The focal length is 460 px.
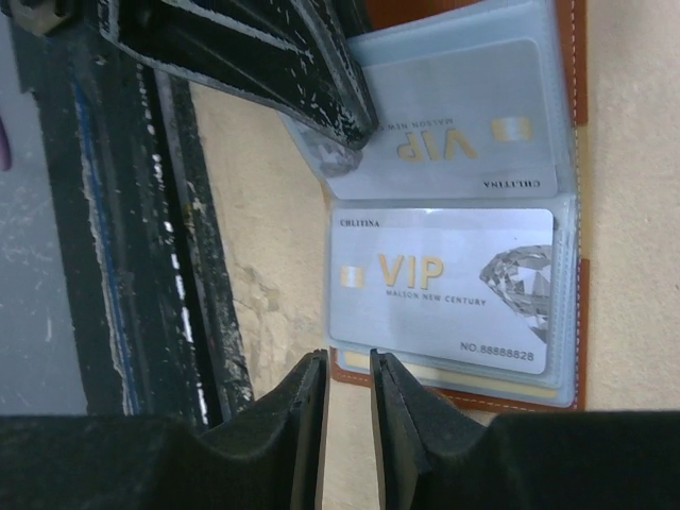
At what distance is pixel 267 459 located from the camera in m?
0.068

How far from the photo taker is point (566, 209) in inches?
5.77

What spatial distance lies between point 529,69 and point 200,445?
4.70 inches

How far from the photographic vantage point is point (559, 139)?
13.2 centimetres

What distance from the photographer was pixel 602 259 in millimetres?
150

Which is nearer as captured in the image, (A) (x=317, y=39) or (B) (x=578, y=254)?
(A) (x=317, y=39)

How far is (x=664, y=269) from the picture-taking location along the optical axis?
0.141 meters

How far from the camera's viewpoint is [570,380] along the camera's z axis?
0.150 m

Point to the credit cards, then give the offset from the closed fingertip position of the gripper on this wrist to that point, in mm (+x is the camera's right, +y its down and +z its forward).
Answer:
[439,287], offset (34, -26, 22)

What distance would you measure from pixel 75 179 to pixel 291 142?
0.176 m

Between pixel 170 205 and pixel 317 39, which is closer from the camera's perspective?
pixel 317 39

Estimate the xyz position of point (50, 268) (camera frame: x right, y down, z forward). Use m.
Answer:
(-0.205, 0.009, 0.330)

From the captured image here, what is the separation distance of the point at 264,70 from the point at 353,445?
160 mm

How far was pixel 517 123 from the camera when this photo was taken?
13.2 centimetres

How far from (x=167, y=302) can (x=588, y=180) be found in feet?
0.732

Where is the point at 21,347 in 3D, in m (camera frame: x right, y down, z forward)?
(-0.244, 0.071, 0.357)

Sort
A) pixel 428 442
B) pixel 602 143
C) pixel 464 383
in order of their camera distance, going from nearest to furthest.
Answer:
1. pixel 428 442
2. pixel 602 143
3. pixel 464 383

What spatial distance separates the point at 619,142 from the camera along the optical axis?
0.480ft
